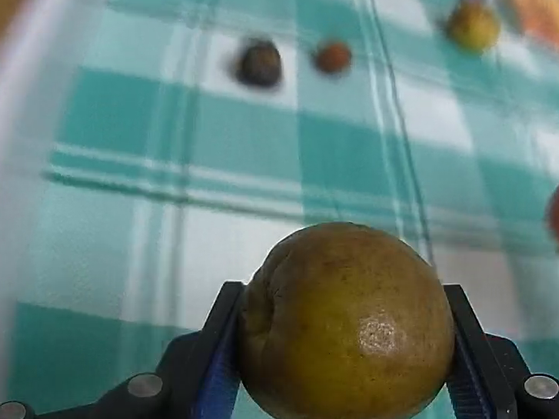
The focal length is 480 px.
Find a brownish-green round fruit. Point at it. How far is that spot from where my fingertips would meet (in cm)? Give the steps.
Where the fingertips would meet: pixel (339, 296), depth ≈ 13.1 cm
Brownish-green round fruit: pixel (347, 330), depth ≈ 8.5 cm
Forward = object depth - fingertip depth = 8.5 - 13.1 = -4.6 cm
Right of the fingertips ≈ 0.2 cm
Down from the fingertips ≈ -0.6 cm
Total distance = sqrt(forward^2 + right^2 + down^2) = sqrt((-4.6)^2 + 0.2^2 + (-0.6)^2) = 4.6 cm
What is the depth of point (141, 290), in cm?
23.5
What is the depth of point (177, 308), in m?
0.24
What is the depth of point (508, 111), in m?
0.50
